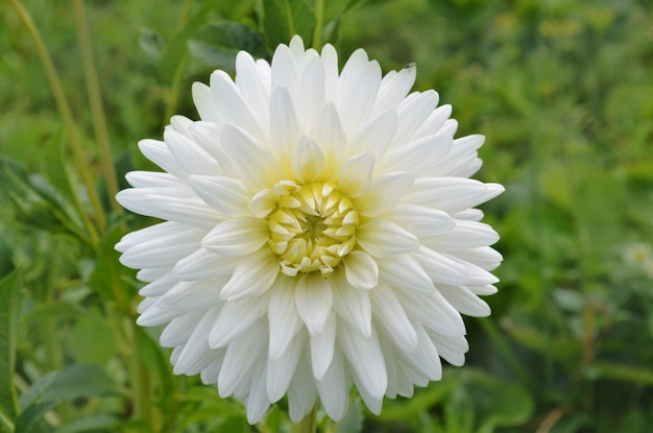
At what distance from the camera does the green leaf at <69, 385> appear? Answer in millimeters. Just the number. 521
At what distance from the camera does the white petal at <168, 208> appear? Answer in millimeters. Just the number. 385
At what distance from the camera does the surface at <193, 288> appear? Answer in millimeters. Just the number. 387
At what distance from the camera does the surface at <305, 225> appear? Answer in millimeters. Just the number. 405
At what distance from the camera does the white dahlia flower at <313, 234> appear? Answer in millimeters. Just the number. 406
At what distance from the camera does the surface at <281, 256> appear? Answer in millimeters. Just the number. 404
